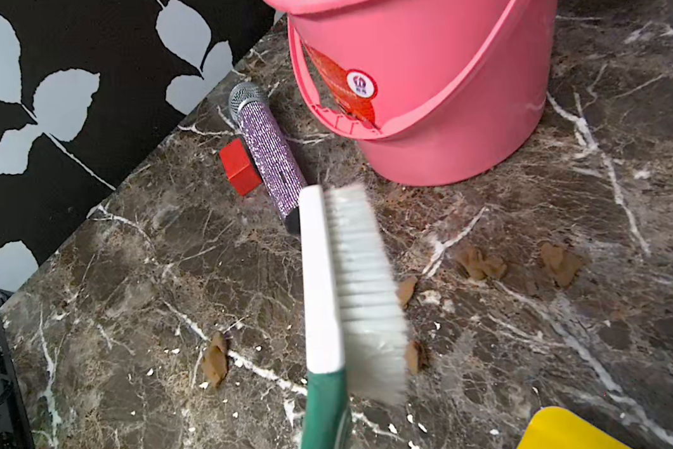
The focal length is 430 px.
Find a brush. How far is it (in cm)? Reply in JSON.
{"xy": [356, 329], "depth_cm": 11.6}
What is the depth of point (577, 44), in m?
0.380
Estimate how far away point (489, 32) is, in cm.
25.1
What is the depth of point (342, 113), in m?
0.331
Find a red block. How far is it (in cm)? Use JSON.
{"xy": [237, 164], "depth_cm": 46.8}
